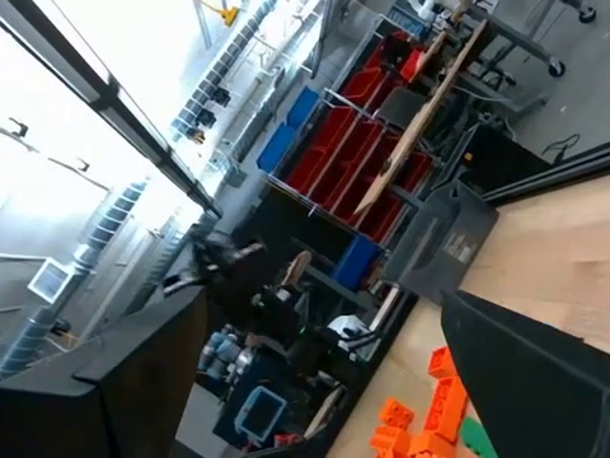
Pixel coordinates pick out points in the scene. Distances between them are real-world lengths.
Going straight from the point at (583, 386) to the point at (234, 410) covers two hundred eighty-nine centimetres.
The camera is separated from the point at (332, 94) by four hundred ninety-three centimetres.
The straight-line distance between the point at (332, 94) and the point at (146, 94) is two hundred twenty-four centimetres.
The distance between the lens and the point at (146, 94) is three hundred fifty-six centimetres.
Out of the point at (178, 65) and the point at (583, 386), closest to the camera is the point at (583, 386).
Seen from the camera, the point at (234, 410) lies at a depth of two hundred sixty-six centimetres.
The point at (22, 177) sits three hundred eleven centimetres from the camera.
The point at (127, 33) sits two hundred ninety-seven centimetres from the camera.
